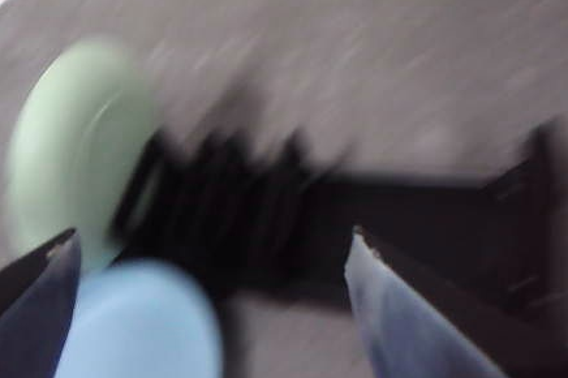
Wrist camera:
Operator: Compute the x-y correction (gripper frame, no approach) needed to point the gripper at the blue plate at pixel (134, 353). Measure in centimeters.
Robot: 6.5 centimeters left / 27.0 centimeters down
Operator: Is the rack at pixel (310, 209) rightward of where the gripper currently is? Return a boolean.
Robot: true
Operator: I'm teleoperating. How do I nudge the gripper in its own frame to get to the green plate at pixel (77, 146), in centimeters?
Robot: 9.8 centimeters left / 9.0 centimeters down / 27.0 centimeters forward
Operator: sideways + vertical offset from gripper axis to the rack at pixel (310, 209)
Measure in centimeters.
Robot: 7.7 centimeters right / 15.8 centimeters down
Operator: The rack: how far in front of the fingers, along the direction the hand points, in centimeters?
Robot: approximately 30.2 centimeters
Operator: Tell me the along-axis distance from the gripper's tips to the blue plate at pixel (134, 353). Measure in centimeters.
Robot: approximately 26.4 centimeters
